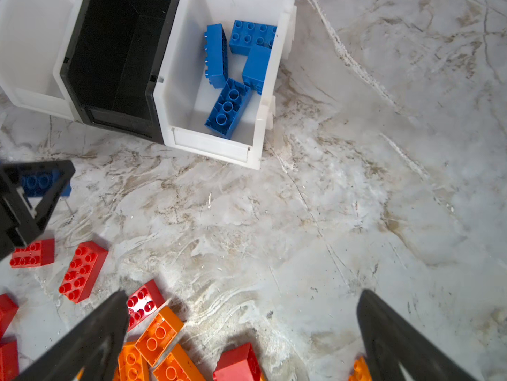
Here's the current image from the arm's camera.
**If you extend the line from the orange brick at (165, 326) through the small blue square brick at (256, 64) beyond the small blue square brick at (256, 64), does it keep heading right or left horizontally?**
right

**Measuring horizontal pixel position from the image's left edge, is the small blue square brick at (256, 64) nearer to that edge than the orange brick at (165, 326)?**
no

**If fog creeps into the image from the top edge, which of the small blue square brick at (256, 64) or the orange brick at (165, 326) is swallowed first?**
the small blue square brick

